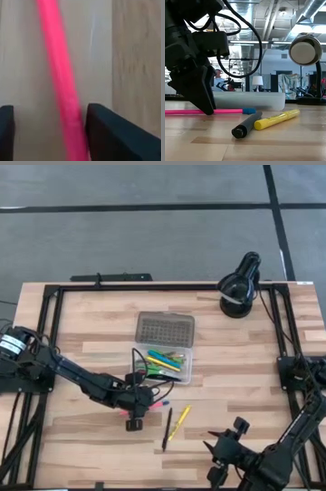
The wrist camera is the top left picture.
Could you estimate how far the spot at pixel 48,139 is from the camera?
Estimated at 10.1 centimeters.

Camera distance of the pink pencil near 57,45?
About 10.0 centimeters from the camera.

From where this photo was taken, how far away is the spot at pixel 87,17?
I'd estimate 10.6 centimeters.

